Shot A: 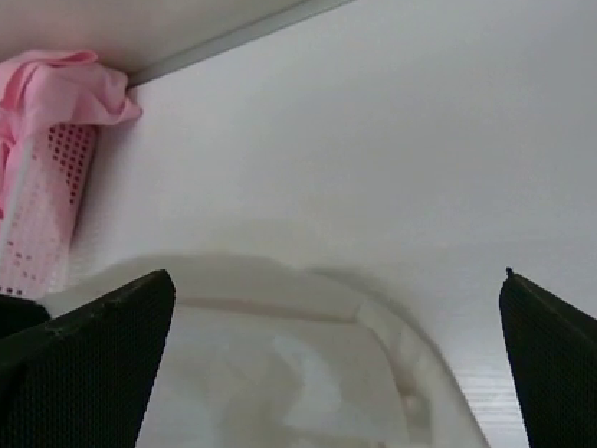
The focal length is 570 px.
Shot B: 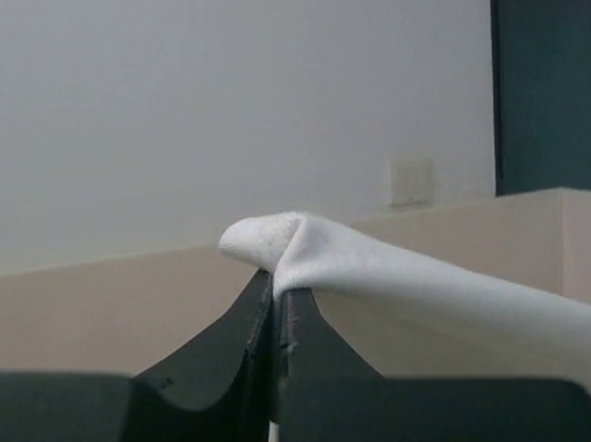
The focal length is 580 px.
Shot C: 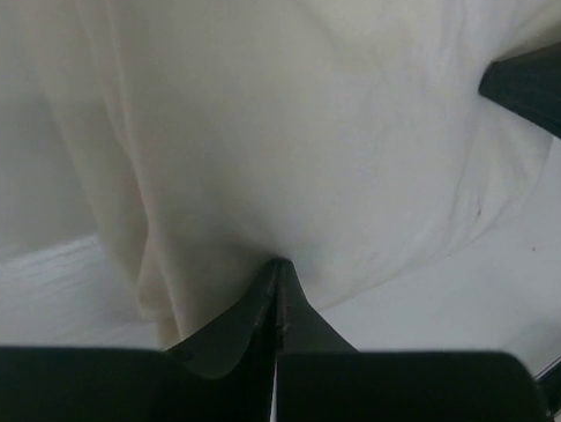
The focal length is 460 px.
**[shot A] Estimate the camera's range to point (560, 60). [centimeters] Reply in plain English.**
Close to 42.2 centimetres.

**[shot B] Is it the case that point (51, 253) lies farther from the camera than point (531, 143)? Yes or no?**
no

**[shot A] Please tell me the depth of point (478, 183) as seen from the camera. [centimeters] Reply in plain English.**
It's roughly 43.5 centimetres from the lens.

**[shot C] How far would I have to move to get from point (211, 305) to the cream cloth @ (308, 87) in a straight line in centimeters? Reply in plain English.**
It comes to 7.4 centimetres.

